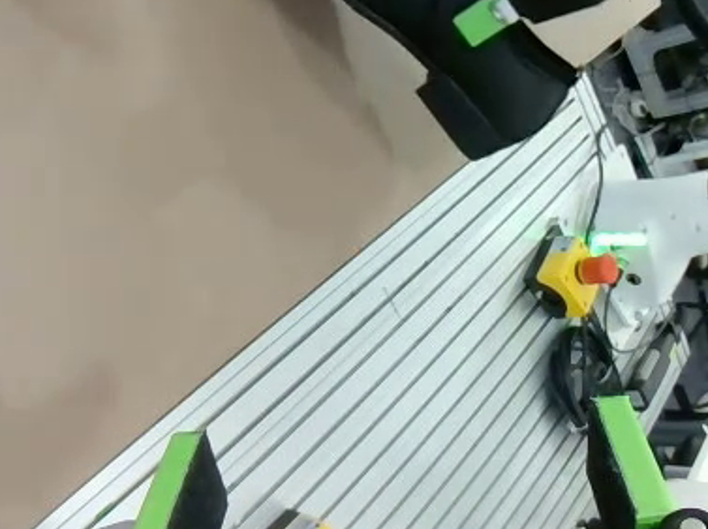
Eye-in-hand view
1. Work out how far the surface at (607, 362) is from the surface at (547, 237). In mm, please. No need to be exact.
202 mm
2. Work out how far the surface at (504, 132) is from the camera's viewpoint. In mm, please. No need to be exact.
466 mm
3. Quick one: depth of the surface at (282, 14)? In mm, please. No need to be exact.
464 mm
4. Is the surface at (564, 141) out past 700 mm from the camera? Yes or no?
Yes
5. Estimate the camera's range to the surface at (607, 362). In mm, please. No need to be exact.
899 mm
